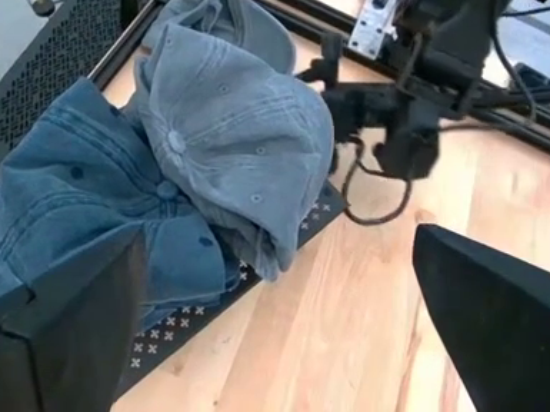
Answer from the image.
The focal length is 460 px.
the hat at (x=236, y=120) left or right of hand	Left.
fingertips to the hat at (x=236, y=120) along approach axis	23.9 centimetres.
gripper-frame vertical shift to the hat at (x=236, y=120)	Down by 3.6 centimetres.
